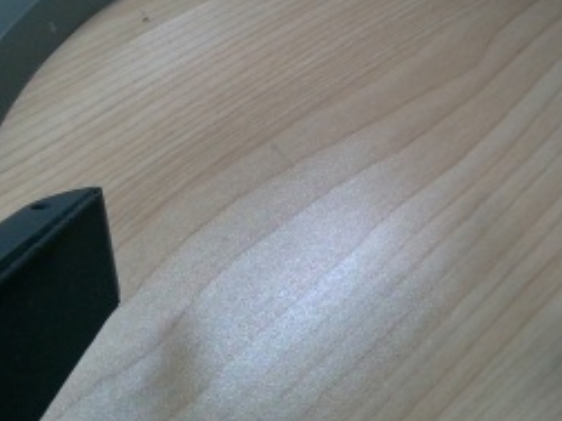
### Estimate how far from the lens pixel (32,199) is.
Close to 141 mm.

### Tell me the distance between the camera and pixel (299,10).
Approximately 172 mm.

### Give an estimate of the distance between pixel (288,1) and pixel (460,177).
Approximately 90 mm.

### How far is pixel (275,250) located from pixel (306,41)?
Around 78 mm.

